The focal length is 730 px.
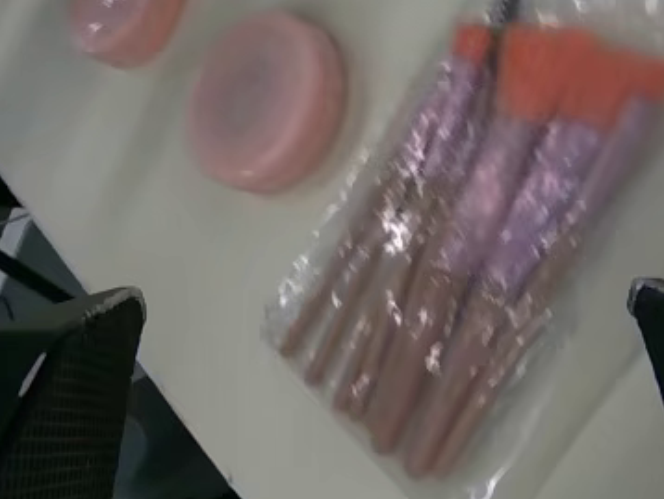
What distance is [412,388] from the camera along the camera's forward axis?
181 millimetres

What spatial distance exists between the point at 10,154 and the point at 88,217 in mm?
74

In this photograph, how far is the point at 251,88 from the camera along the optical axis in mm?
226

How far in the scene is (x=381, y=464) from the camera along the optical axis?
0.182m

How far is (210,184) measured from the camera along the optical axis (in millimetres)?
242

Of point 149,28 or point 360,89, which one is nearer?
point 360,89

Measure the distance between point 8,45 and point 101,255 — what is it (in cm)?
14.3

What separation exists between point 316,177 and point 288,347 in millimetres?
51

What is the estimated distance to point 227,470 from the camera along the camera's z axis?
21.1 cm

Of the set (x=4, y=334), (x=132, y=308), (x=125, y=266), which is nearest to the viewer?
(x=4, y=334)

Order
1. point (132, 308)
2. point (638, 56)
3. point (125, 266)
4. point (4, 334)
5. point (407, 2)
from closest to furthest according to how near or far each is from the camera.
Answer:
point (4, 334) < point (132, 308) < point (638, 56) < point (407, 2) < point (125, 266)

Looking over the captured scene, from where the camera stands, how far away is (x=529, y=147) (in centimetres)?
17.3

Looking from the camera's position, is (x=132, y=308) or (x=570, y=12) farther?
(x=570, y=12)

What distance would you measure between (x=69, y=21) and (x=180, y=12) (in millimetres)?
54

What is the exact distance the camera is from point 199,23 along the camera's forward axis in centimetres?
26.2

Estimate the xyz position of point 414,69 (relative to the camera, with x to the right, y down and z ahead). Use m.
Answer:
(0.023, -0.049, 0.200)

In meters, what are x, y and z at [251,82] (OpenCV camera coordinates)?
(-0.025, -0.052, 0.226)

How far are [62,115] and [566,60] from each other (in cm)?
21.6

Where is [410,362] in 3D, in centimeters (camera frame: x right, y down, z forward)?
(2.0, 2.8, 18.2)

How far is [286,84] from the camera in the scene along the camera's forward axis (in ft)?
0.712

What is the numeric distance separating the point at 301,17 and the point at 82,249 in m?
0.122

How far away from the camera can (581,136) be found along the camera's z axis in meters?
0.165

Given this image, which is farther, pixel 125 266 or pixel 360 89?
pixel 125 266
